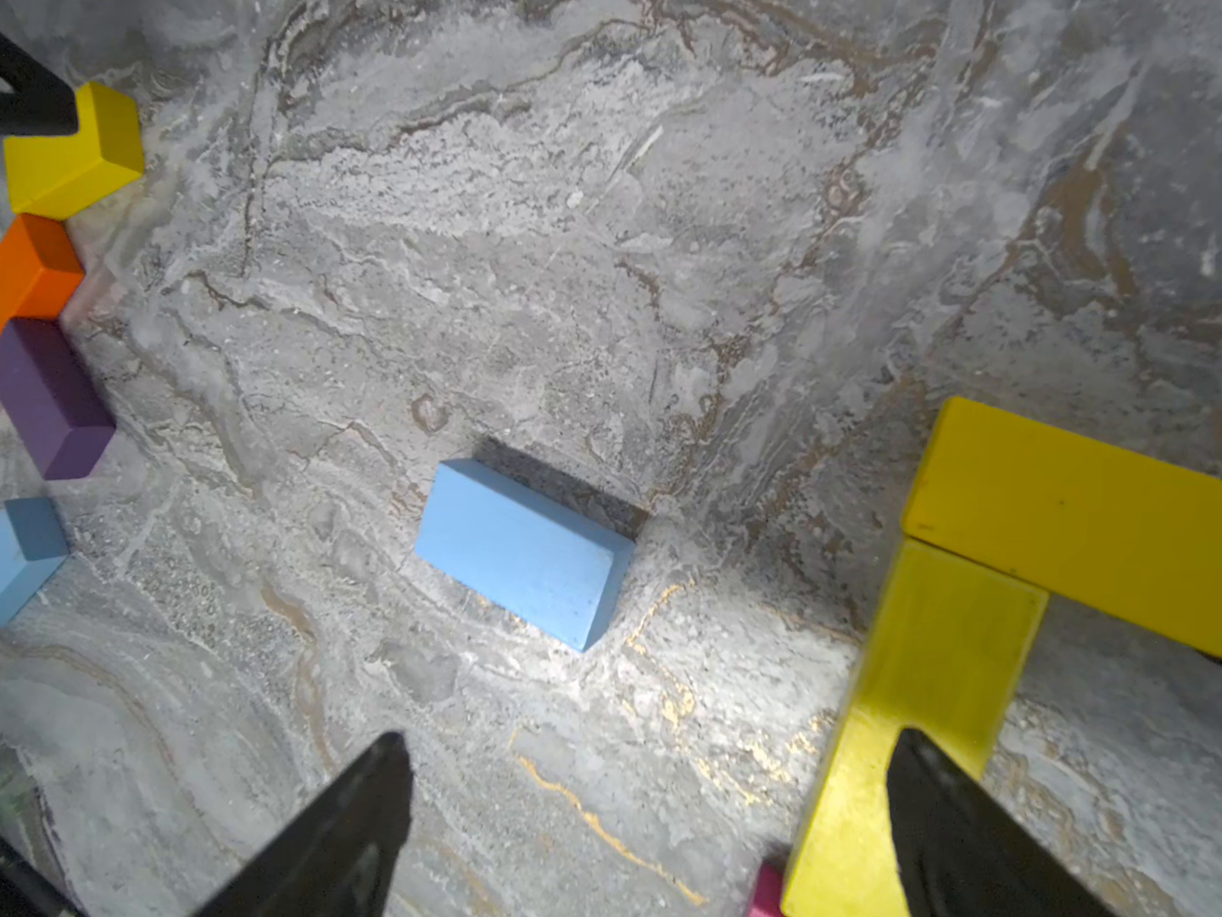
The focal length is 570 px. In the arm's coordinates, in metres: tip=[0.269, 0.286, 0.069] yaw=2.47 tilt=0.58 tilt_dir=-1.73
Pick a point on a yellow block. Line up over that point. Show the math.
Yellow block: pixel (72, 170)
Where the gripper would land: (728, 649)
Error right in the image ~ -0.253 m
Error up in the image ~ 0.151 m
Image right, in the arm's axes = (cos(yaw), sin(yaw)) = (cos(2.47), sin(2.47)) = (-0.783, 0.622)
Image up, in the arm's axes = (-sin(yaw), cos(yaw)) = (-0.622, -0.783)
Move = error right * image right + error up * image up = -0.253 * (-0.783, 0.622) + 0.151 * (-0.622, -0.783) = (0.104, -0.276) m
Target = tip + move = (0.269, 0.286) + (0.104, -0.276) = (0.373, 0.010) m
Length of the move = sqrt(0.104**2 + (-0.276)**2) = 0.295 m
Lined up before moving (within 0.02 m)? 0.295 >= 0.02, so no
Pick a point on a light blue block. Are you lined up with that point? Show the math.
Light blue block: pixel (541, 560)
Where the gripper would land: (728, 649)
Error right in the image ~ -0.048 m
Error up in the image ~ 0.022 m
Image right, in the arm's axes = (cos(yaw), sin(yaw)) = (cos(2.47), sin(2.47)) = (-0.783, 0.622)
Image up, in the arm's axes = (-sin(yaw), cos(yaw)) = (-0.622, -0.783)
Move = error right * image right + error up * image up = -0.048 * (-0.783, 0.622) + 0.022 * (-0.622, -0.783) = (0.024, -0.047) m
Target = tip + move = (0.269, 0.286) + (0.024, -0.047) = (0.293, 0.239) m
Length of the move = sqrt(0.024**2 + (-0.047)**2) = 0.053 m
Lined up (within 0.02 m)? 0.053 >= 0.02, so no
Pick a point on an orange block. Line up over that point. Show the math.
Orange block: pixel (32, 273)
Where the gripper would land: (728, 649)
Error right in the image ~ -0.281 m
Error up in the image ~ 0.117 m
Image right, in the arm's axes = (cos(yaw), sin(yaw)) = (cos(2.47), sin(2.47)) = (-0.783, 0.622)
Image up, in the arm's axes = (-sin(yaw), cos(yaw)) = (-0.622, -0.783)
Move = error right * image right + error up * image up = -0.281 * (-0.783, 0.622) + 0.117 * (-0.622, -0.783) = (0.147, -0.266) m
Target = tip + move = (0.269, 0.286) + (0.147, -0.266) = (0.416, 0.020) m
Length of the move = sqrt(0.147**2 + (-0.266)**2) = 0.304 m
Lined up before moving (within 0.02 m)? 0.304 >= 0.02, so no
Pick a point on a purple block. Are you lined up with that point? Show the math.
Purple block: pixel (32, 369)
Where the gripper would land: (728, 649)
Error right in the image ~ -0.281 m
Error up in the image ~ 0.080 m
Image right, in the arm's axes = (cos(yaw), sin(yaw)) = (cos(2.47), sin(2.47)) = (-0.783, 0.622)
Image up, in the arm's axes = (-sin(yaw), cos(yaw)) = (-0.622, -0.783)
Move = error right * image right + error up * image up = -0.281 * (-0.783, 0.622) + 0.080 * (-0.622, -0.783) = (0.170, -0.237) m
Target = tip + move = (0.269, 0.286) + (0.170, -0.237) = (0.439, 0.049) m
Length of the move = sqrt(0.170**2 + (-0.237)**2) = 0.292 m
Lined up (within 0.02 m)? 0.292 >= 0.02, so no
